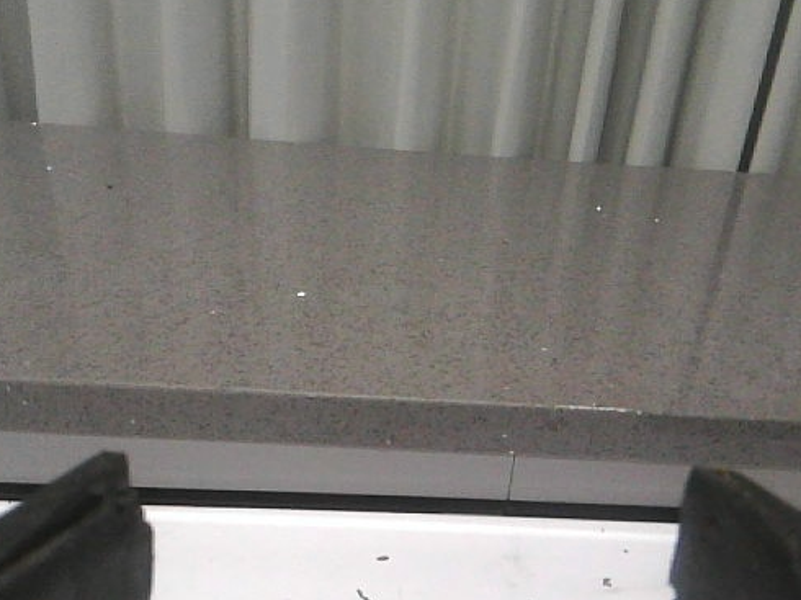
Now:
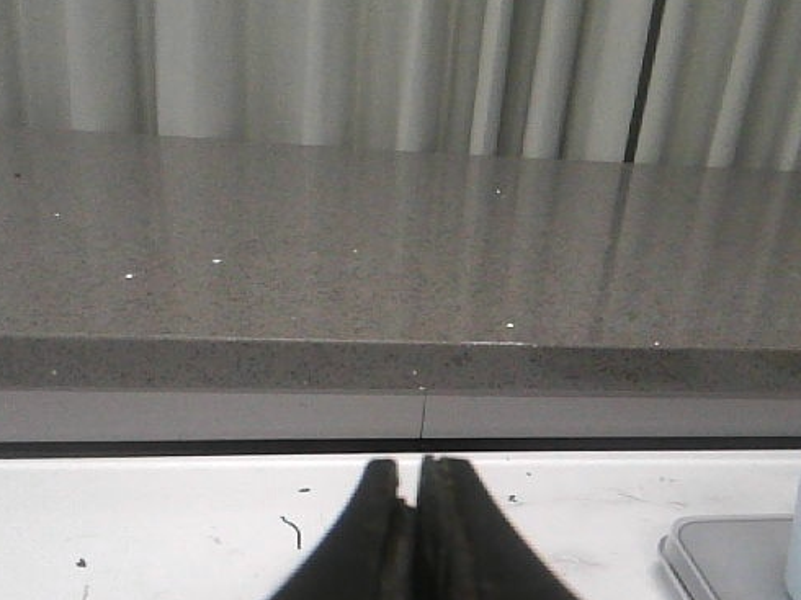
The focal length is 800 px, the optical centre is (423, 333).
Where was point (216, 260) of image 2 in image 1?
[301, 294]
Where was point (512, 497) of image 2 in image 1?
[606, 581]
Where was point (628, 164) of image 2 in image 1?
[743, 174]
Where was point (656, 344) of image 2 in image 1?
[778, 415]
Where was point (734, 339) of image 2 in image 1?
out of view
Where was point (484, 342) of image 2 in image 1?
[582, 406]
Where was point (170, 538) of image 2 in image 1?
out of view
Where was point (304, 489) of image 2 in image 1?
[383, 557]
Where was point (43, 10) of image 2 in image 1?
[139, 10]
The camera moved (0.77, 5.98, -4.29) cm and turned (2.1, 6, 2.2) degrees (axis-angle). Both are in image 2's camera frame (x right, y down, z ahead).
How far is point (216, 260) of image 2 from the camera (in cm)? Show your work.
Same point in image 1: (301, 294)
Lens distortion: small
Without the rotation = (301, 294) rotated by (-2.1, -6, -2.2) degrees = (213, 329)
Disparity in y = 329 − 260 = 69 px
Pixels from centre = 329 − 333 = -4 px
Depth = (focal length × move down − pixels from centre × move ahead) ÷ disparity = (800 × 5.98 − (-4) × (-4.29)) ÷ 69 = (4784 − 17.16) ÷ 69 = 4766.84 ÷ 69 = 69.1 cm
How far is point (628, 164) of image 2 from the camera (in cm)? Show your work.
Same point in image 1: (743, 174)
Lens distortion: small
Without the rotation = (743, 174) rotated by (-2.1, -6, -2.2) degrees = (642, 199)
Disparity in y = 199 − 164 = 35 px
Pixels from centre = 199 − 333 = -134 px
Depth = (focal length × move down − pixels from centre × move ahead) ÷ disparity = (800 × 5.98 − (-134) × (-4.29)) ÷ 35 = (4784 − 574.86) ÷ 35 = 4209.14 ÷ 35 = 120.3 cm
